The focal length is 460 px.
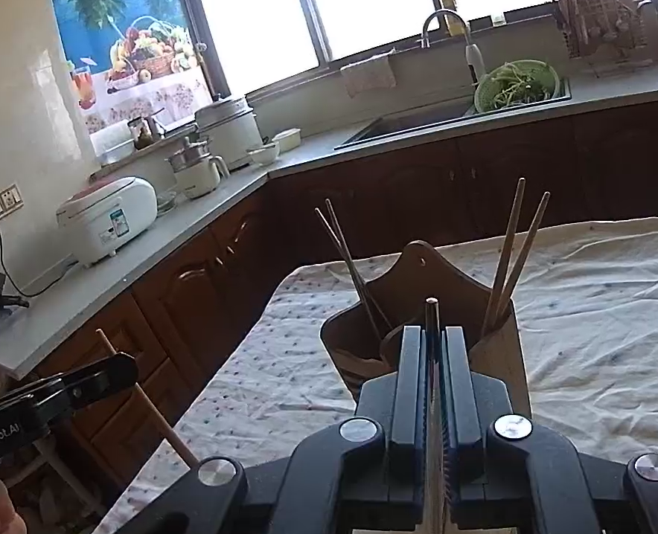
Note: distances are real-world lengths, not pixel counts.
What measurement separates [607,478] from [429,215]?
143.4 cm

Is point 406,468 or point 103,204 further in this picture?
point 103,204

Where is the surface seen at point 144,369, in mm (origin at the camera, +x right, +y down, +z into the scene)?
(-510, 280, 1157)

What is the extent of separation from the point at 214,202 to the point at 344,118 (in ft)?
2.668

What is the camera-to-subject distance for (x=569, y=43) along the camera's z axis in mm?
1275

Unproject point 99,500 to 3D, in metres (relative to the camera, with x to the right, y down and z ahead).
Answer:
(-0.667, 0.647, 1.037)

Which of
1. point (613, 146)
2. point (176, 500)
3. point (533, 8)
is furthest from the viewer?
point (533, 8)

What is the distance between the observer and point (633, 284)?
0.448m

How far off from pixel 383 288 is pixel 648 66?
4.775 feet

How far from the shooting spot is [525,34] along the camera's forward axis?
1.464 meters

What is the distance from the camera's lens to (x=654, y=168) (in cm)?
103.6

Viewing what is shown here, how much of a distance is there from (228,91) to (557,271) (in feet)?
7.554

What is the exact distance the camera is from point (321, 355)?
0.594 m

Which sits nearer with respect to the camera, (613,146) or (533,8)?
(613,146)

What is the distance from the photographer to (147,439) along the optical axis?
3.703 feet

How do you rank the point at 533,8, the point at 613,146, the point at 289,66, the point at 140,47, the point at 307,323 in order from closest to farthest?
1. the point at 307,323
2. the point at 613,146
3. the point at 533,8
4. the point at 140,47
5. the point at 289,66

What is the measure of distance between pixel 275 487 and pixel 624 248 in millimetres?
580

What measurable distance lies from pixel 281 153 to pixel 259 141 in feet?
0.545

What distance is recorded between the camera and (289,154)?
182.4 centimetres

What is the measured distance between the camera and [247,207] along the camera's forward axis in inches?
61.69

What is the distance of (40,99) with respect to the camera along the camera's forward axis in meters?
1.405

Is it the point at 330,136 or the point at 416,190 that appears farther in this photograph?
the point at 330,136

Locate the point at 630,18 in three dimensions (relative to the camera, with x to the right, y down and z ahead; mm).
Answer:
(977, -834, 1121)
